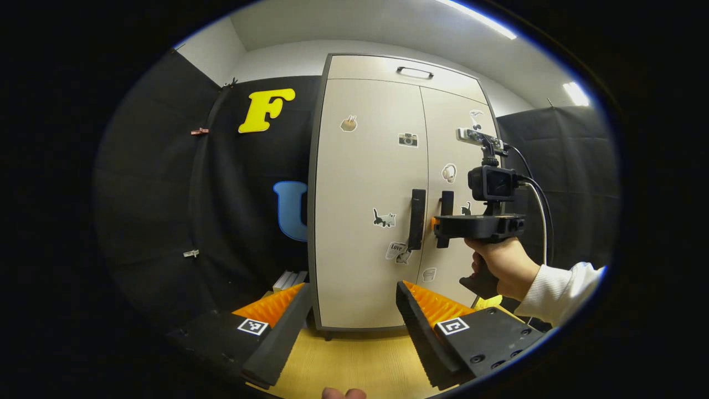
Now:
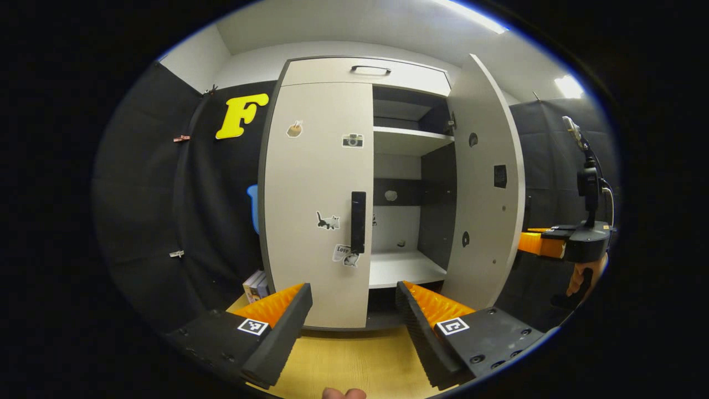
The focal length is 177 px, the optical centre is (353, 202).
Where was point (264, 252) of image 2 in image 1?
[311, 251]
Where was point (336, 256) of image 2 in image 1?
[389, 254]
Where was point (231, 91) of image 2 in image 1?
[253, 85]
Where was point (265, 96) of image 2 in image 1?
[291, 91]
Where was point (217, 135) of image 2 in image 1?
[240, 129]
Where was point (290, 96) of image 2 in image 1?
[339, 90]
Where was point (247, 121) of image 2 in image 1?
[273, 115]
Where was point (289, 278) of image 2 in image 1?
[333, 278]
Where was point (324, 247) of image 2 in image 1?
[378, 245]
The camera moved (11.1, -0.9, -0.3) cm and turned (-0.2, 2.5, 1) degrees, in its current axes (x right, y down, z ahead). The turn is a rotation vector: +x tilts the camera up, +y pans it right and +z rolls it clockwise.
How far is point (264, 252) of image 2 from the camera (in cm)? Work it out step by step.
Same point in image 1: (311, 251)
Lens distortion: too large to triangulate
Estimated depth ≈ 39.4 cm
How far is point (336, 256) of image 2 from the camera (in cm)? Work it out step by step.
Same point in image 1: (389, 254)
Lens distortion: too large to triangulate
Estimated depth ≈ 40.7 cm
